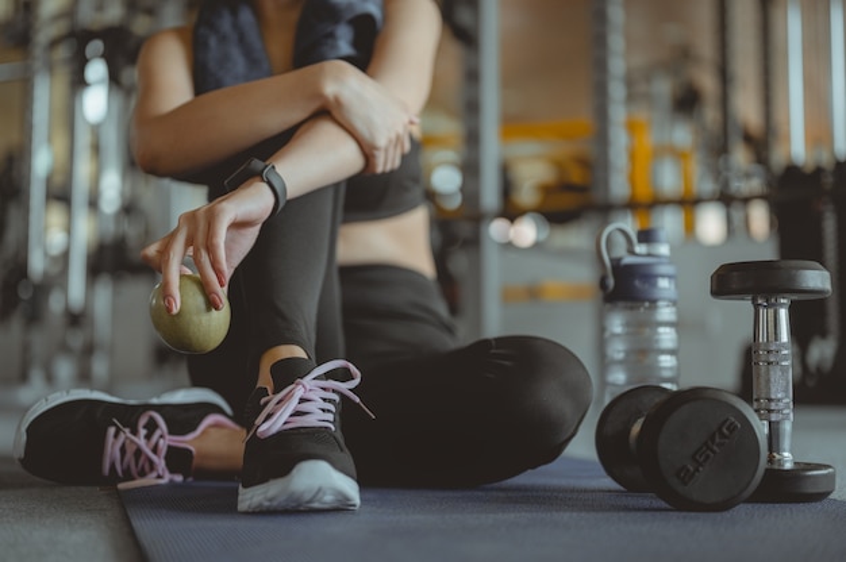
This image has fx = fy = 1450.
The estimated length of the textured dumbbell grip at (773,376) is 0.13 m.
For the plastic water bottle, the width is 0.09 m.
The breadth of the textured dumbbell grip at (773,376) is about 0.03 m.
